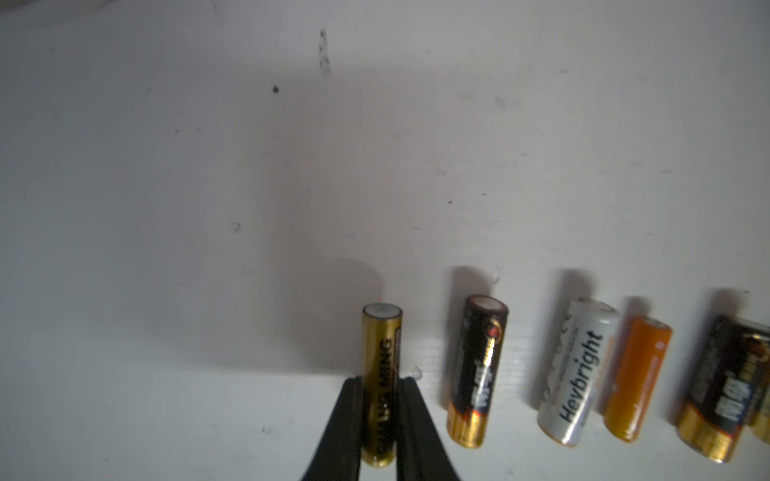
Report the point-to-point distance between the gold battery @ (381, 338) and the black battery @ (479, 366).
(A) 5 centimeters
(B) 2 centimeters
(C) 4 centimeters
(C)
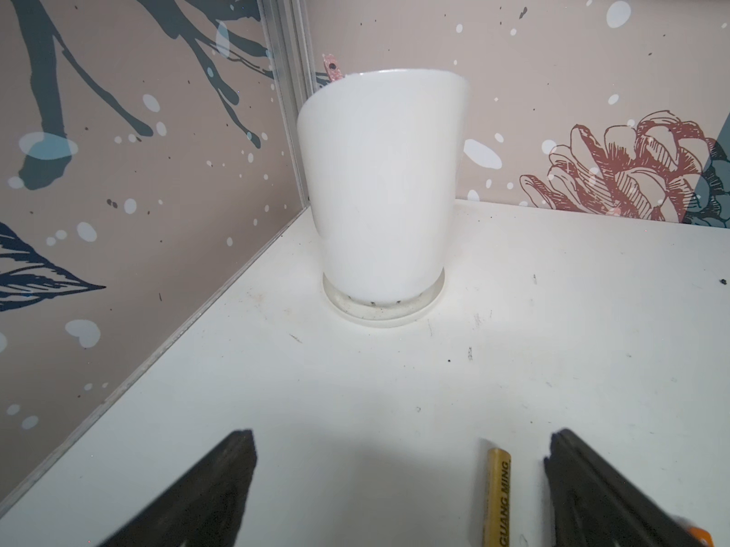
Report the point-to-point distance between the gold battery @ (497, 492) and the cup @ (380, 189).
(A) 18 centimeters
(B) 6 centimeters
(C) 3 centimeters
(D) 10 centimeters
(A)
